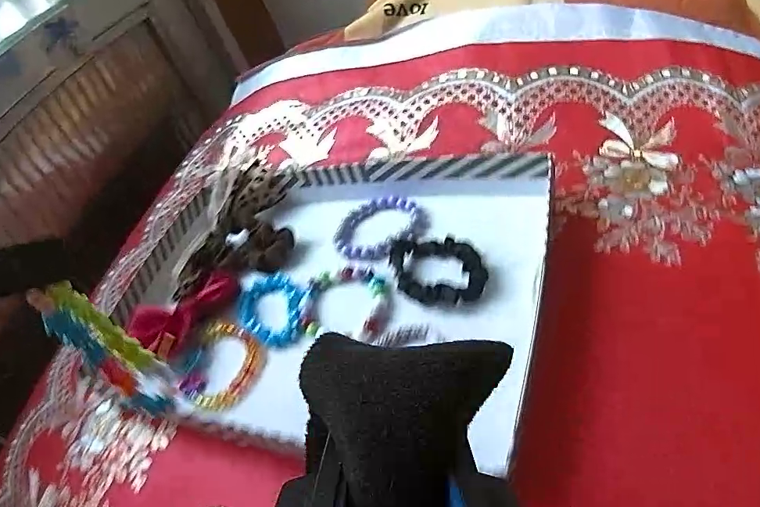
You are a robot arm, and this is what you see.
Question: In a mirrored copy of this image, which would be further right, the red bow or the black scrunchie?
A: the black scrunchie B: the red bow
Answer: B

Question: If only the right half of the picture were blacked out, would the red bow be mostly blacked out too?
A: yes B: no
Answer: B

